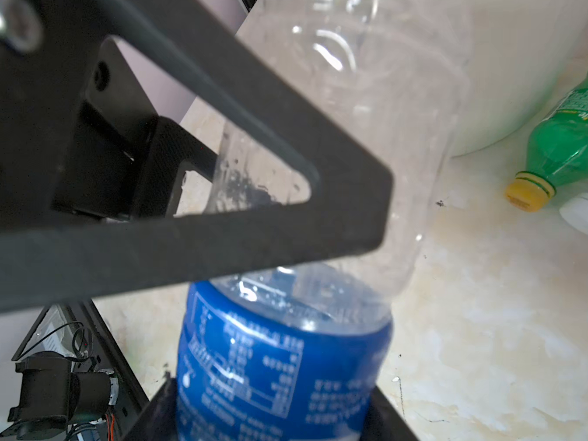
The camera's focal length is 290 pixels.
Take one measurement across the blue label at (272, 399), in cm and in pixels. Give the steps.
Actual size ≈ 4.7 cm
Edge pixels: (178, 379), (363, 420)
Apparent size = √((363 - 178)² + (420 - 379)²) = 189 px
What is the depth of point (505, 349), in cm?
25.8
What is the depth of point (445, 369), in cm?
27.4
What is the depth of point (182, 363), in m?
0.076
